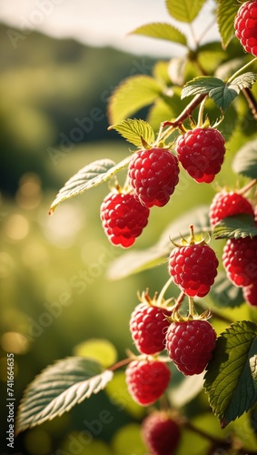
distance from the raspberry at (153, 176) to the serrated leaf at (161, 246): 121 millimeters
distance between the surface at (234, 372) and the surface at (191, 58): 167 millimeters
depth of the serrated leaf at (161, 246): 400 millimeters
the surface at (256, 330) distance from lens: 308 millimeters
